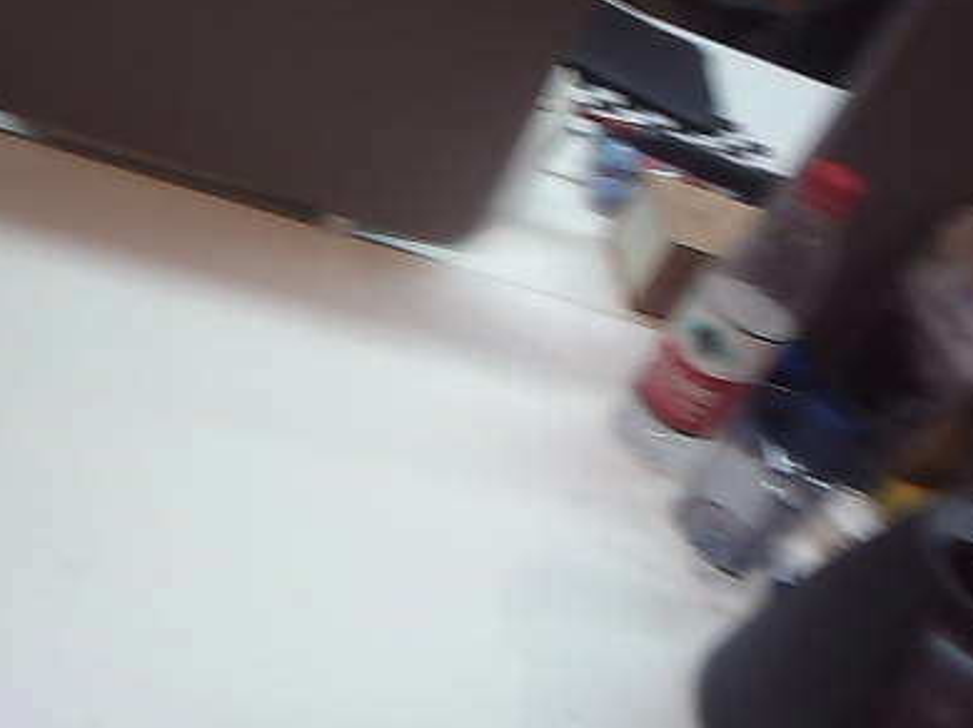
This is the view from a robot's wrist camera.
Tell me the distance between the dark jug at pixel 859,691 and the bottle at pixel 732,325. No need to be exact. Tell me briefly. Just about 26cm.
Would the bottle at pixel 732,325 make it through a 12cm-wide passage? (Y/N) Y
Could you tell me how long the bottle at pixel 732,325 is in the real world? No need to be exact. Tell me briefly. Maybe 23cm.
The dark jug or the bottle at pixel 732,325: which one is nearer the camera? Tell me briefly. The dark jug, by the look of it.
